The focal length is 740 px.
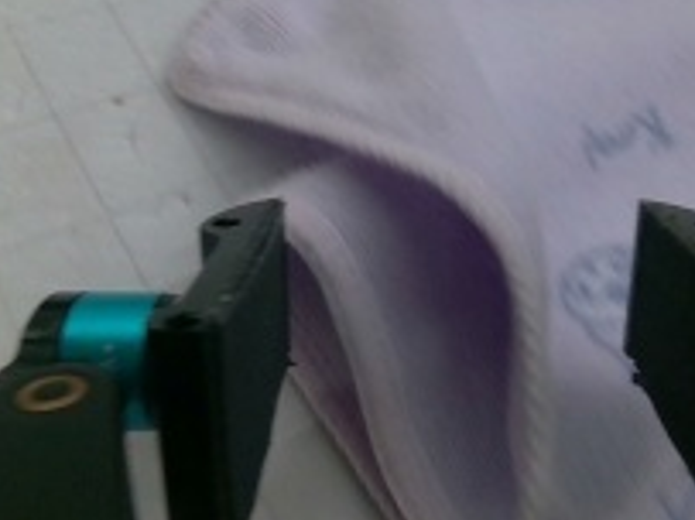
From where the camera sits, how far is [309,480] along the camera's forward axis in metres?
0.11

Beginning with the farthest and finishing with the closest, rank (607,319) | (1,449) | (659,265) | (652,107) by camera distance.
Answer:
(652,107)
(607,319)
(659,265)
(1,449)

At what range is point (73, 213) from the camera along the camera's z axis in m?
0.13

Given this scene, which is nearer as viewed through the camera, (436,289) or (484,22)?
(436,289)

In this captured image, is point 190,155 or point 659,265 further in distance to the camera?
point 190,155

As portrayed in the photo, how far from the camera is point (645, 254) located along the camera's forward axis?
0.10 metres

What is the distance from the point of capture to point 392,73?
139 millimetres

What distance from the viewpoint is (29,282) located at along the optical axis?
0.12 meters

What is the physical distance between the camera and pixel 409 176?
0.382 ft

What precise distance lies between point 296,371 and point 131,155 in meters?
0.06

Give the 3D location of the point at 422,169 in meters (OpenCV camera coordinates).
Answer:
(0.012, -0.014, 0.115)

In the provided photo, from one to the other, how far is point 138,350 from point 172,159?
66 mm

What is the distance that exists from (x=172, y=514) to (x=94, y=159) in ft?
0.26

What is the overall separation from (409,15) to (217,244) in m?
0.09

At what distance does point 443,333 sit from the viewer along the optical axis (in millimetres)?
106

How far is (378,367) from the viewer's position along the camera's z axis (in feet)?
0.32

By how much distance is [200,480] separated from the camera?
0.07 metres

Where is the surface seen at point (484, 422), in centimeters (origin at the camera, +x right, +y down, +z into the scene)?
(1.9, 2.2, 10.1)

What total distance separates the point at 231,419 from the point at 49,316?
0.073 feet

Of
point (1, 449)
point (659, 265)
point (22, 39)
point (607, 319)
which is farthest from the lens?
point (22, 39)

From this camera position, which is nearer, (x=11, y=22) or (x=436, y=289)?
(x=436, y=289)

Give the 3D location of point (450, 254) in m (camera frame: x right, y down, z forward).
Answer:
(0.016, -0.001, 0.113)

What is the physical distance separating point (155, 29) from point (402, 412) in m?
0.10
